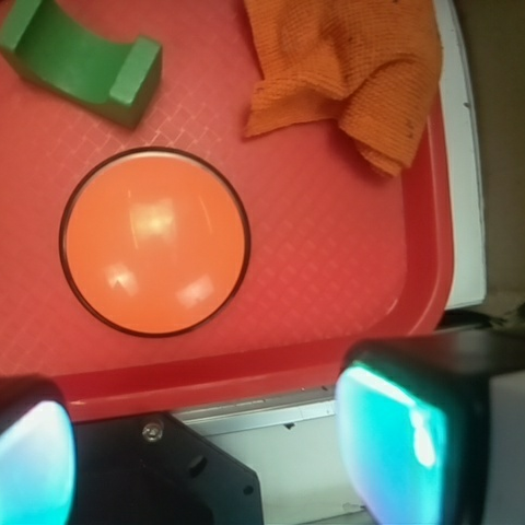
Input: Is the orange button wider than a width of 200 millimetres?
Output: Nope.
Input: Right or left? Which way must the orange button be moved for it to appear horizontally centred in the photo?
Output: right
